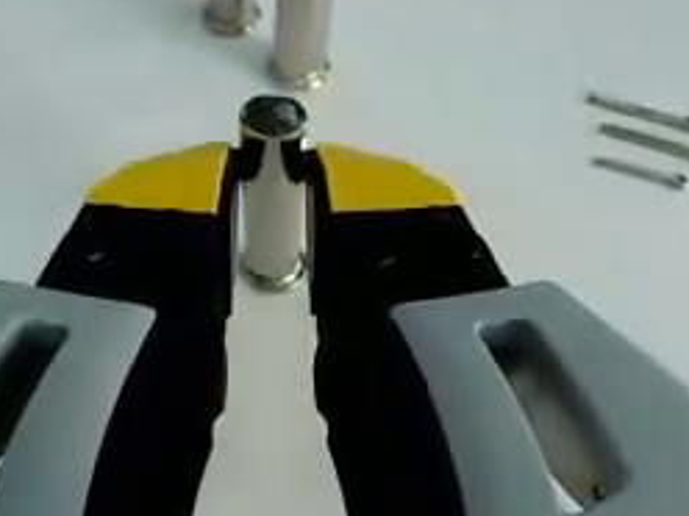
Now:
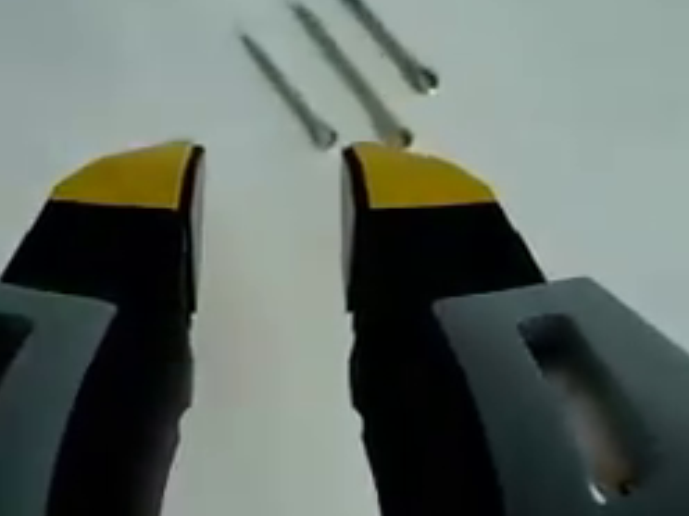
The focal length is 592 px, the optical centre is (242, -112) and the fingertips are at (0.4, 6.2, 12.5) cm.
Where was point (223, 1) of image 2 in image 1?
[568, 147]
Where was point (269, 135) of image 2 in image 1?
[648, 211]
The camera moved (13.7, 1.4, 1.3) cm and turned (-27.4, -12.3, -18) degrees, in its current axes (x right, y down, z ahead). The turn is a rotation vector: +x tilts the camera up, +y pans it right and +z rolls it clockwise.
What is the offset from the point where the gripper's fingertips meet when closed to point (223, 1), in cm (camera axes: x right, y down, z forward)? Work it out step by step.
In image 1: (568, 147)
Lens distortion: too large to triangulate
Depth by eye ≈ 16.4 cm
Right of the camera = (x - centre x) × depth / focal length = (223 - 242) × 16.4 / 592 = -0.5 cm
Down from the camera = (y - centre y) × depth / focal length = (1 - (-112)) × 16.4 / 592 = 3.1 cm
Offset = (right, down, depth) - fingertips = (-0.5, 3.1, 16.4) - (0.4, 6.2, 12.5) = (-0.9, -3.1, 3.9) cm
Between the fingers? no
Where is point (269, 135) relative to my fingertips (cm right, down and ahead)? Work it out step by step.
In image 1: (648, 211)
Lens distortion: too large to triangulate
Depth by eye ≈ 14.2 cm
Right of the camera ≈ 0.7 cm
Down from the camera ≈ 6.3 cm
Offset = (right, down, depth) - fingertips = (0.7, 6.3, 14.2) - (0.4, 6.2, 12.5) = (0.3, 0.1, 1.7) cm
Between the fingers? no
